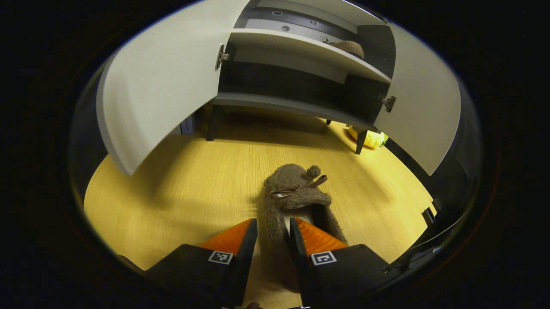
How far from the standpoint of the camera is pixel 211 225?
156mm

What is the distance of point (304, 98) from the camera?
0.391 m

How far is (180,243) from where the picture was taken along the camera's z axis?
0.116m

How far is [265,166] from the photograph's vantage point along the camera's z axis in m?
0.285

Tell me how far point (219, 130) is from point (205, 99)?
185mm

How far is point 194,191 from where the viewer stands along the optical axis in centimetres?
19.6

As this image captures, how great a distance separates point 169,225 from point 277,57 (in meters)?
0.623

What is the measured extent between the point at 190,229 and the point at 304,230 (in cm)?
15.3

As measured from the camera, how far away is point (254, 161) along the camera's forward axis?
29.2 cm

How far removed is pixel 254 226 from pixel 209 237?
7.7cm

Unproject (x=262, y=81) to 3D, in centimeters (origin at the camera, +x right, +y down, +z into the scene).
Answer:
(-4.6, -33.2, 44.9)

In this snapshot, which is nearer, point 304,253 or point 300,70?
point 304,253

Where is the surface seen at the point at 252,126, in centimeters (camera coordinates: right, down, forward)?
(-7.2, -11.4, 42.3)

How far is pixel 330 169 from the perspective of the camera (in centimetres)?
32.5

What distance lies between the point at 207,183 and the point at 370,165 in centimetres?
47.7

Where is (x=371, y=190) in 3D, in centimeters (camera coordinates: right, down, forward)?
(25.4, 9.7, 28.5)

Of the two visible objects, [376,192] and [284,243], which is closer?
[284,243]

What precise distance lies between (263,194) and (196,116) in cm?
33.1

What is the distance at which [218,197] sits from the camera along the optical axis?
201 mm

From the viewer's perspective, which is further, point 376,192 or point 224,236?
point 376,192

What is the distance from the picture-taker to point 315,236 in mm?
101

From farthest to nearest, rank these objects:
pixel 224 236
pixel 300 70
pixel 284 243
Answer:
1. pixel 300 70
2. pixel 284 243
3. pixel 224 236

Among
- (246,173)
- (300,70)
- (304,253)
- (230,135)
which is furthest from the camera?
(300,70)
